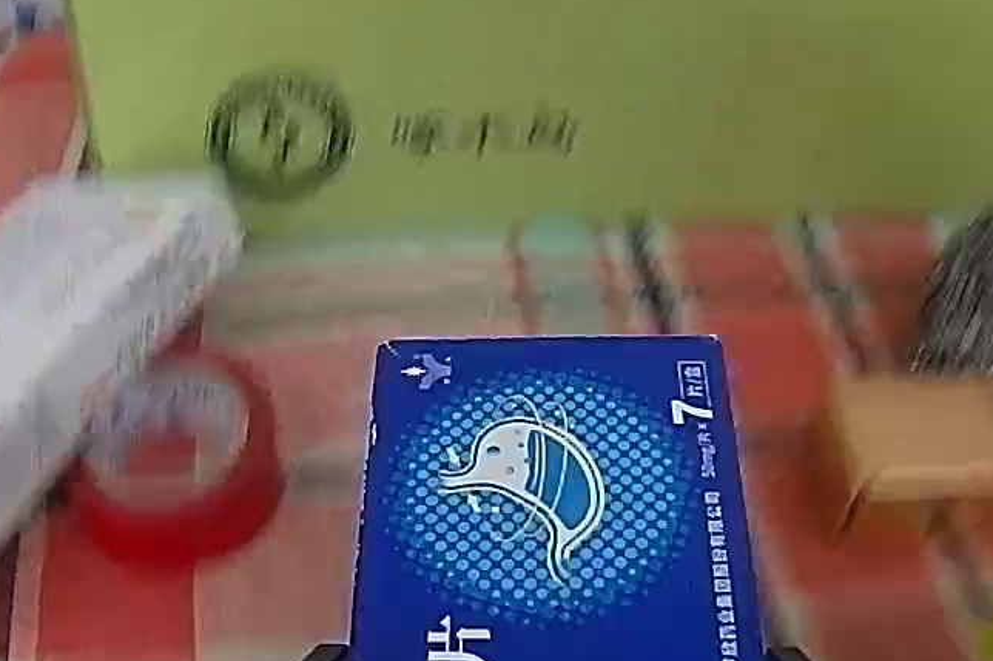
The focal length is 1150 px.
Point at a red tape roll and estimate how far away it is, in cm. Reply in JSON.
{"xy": [181, 483], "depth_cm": 21.6}
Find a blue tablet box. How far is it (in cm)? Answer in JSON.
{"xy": [560, 583], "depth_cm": 14.4}
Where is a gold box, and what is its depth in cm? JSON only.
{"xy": [986, 450], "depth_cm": 23.4}
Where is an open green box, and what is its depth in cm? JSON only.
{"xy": [606, 71], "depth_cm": 27.1}
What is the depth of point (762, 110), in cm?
28.8
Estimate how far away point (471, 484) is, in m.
0.155
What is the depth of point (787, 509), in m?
0.248
